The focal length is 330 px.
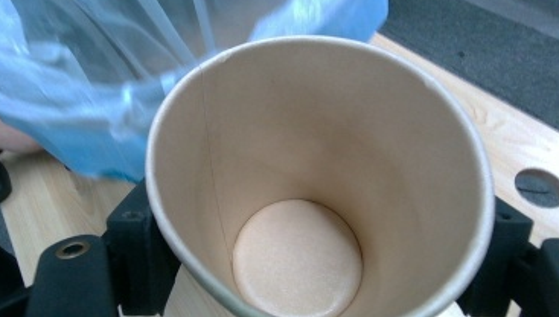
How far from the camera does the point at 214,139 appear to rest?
0.330ft

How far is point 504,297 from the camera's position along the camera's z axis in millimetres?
75

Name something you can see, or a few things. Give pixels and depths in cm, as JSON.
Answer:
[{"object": "empty cup", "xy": [305, 198], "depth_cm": 16.9}, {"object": "blue plastic bag", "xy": [99, 69], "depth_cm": 28.8}]

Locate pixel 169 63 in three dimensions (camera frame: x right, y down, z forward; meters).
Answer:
(-0.114, -0.099, 0.338)

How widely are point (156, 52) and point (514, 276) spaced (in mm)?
330

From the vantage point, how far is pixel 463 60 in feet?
4.317

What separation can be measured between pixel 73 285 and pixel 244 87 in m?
0.064

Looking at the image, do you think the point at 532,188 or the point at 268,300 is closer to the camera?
the point at 268,300

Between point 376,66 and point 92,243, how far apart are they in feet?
0.266

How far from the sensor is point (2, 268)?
1.765ft

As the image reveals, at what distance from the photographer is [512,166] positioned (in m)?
0.392

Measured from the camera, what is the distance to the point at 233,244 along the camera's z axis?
157mm

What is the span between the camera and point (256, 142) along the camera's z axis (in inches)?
4.91

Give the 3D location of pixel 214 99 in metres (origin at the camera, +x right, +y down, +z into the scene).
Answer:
(-0.018, -0.016, 0.092)

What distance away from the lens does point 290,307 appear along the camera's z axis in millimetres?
132

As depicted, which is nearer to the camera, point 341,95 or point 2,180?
point 341,95

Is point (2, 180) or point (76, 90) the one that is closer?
point (76, 90)

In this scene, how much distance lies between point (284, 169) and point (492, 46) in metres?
1.528
